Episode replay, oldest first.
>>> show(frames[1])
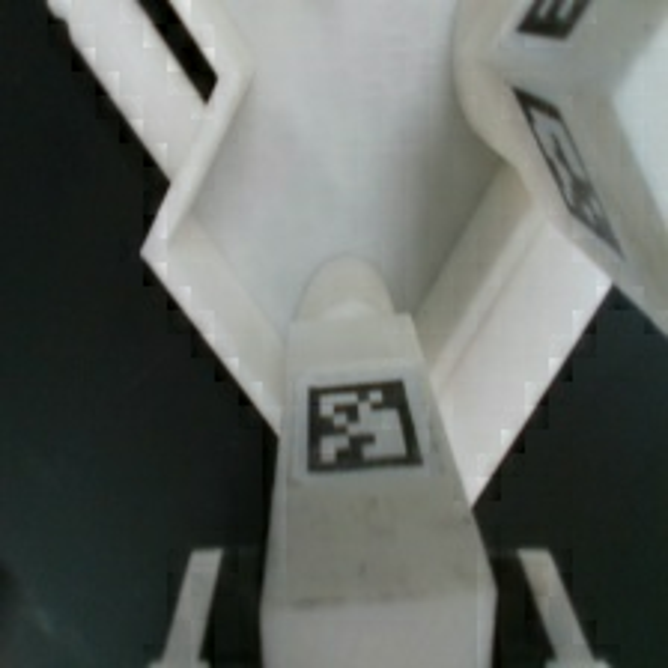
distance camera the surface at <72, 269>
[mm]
145 mm from the camera.
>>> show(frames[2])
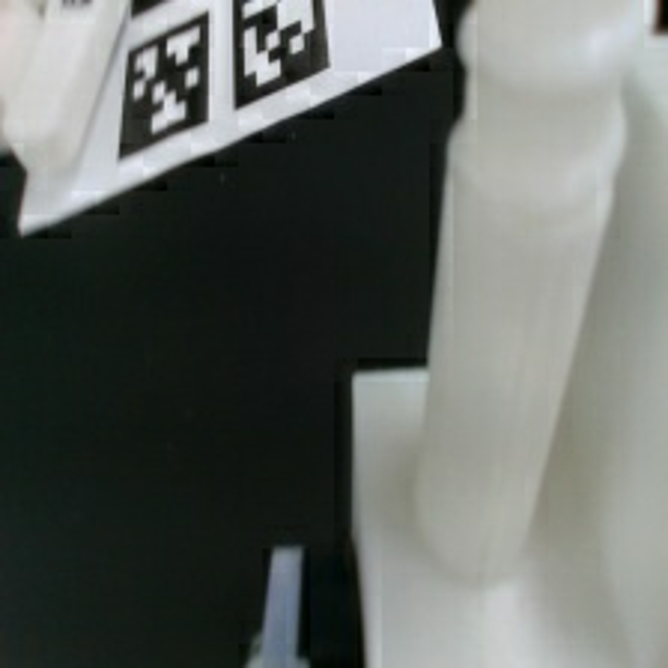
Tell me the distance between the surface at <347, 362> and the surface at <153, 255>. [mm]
About 97 mm.
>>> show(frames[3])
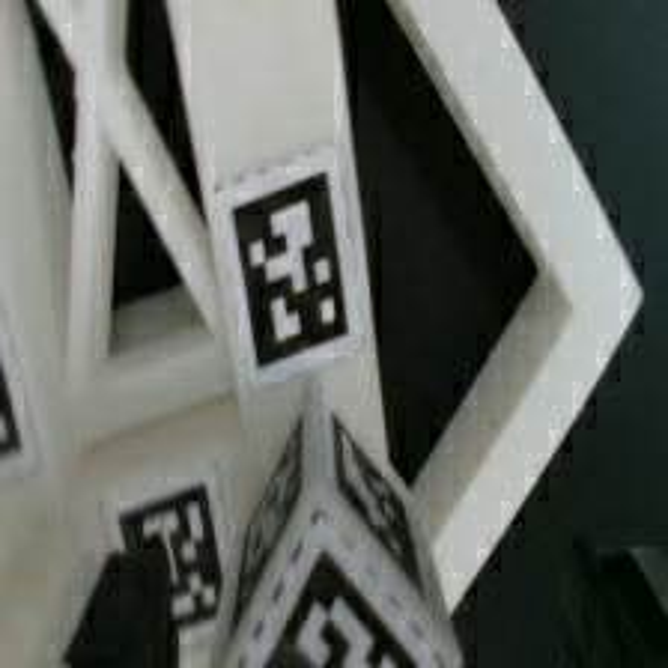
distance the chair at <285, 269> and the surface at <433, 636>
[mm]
48 mm
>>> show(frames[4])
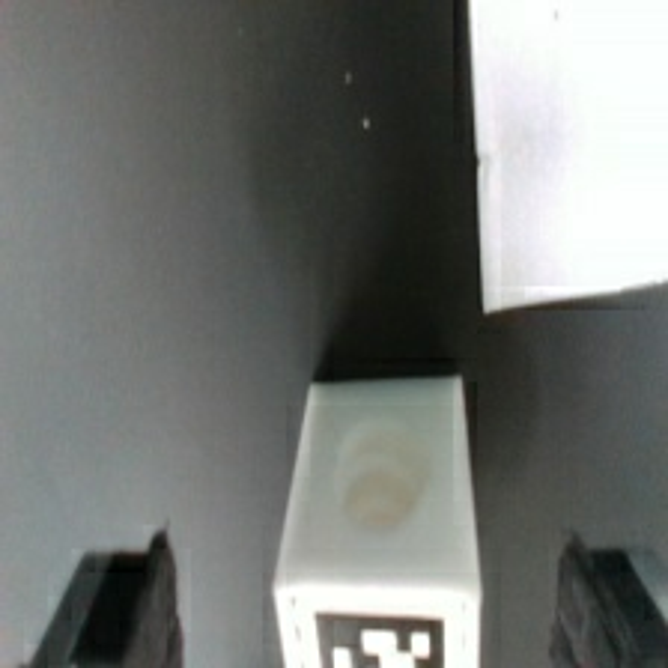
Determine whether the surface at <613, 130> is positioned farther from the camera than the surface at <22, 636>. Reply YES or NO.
NO.
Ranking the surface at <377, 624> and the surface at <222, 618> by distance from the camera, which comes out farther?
The surface at <222, 618> is the farther one.
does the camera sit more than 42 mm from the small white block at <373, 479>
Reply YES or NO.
YES.
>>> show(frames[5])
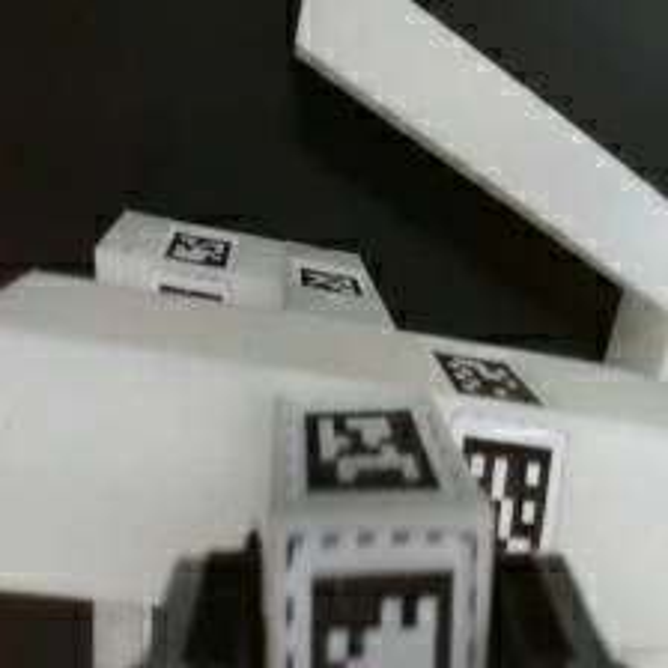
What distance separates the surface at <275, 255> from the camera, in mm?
Estimated at 161 mm.
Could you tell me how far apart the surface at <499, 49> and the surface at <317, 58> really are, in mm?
80 mm
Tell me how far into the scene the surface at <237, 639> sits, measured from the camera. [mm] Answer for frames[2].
About 154 mm.
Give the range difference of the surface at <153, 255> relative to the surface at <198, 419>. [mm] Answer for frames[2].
30 mm.
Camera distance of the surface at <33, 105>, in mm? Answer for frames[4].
The camera is 91 mm from the surface at <33, 105>.
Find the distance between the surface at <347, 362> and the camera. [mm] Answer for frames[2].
That's 175 mm.
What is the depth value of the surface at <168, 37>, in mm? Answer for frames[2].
254 mm.
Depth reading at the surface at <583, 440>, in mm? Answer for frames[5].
98 mm or so.
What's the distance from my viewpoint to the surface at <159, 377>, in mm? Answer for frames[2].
191 mm.
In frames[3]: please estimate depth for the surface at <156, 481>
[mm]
103 mm.
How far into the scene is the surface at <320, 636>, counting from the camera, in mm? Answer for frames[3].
Maybe 74 mm.
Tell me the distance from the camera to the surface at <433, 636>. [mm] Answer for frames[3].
Roughly 76 mm from the viewpoint.
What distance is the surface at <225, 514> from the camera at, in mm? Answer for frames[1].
The surface at <225, 514> sits about 163 mm away.
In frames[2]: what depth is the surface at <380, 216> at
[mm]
It's roughly 190 mm from the lens.
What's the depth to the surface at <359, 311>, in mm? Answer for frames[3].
About 99 mm from the camera.
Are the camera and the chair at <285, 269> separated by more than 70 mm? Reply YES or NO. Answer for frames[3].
YES.
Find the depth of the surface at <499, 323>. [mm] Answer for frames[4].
The depth is 90 mm.
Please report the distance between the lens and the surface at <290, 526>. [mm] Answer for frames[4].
79 mm, roughly.
